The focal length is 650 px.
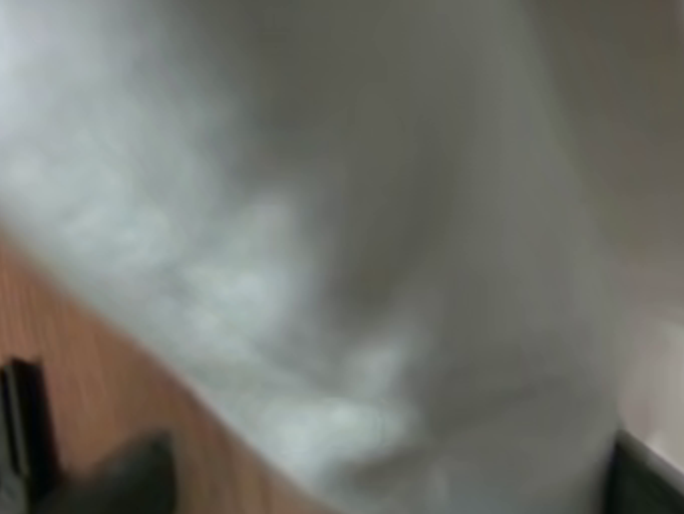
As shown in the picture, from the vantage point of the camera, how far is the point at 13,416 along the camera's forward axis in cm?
47.5

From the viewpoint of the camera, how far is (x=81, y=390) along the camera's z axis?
1.594 ft

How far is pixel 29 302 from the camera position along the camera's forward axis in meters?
0.559

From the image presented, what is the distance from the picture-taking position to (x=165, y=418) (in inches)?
17.24

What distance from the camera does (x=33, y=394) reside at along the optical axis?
494mm
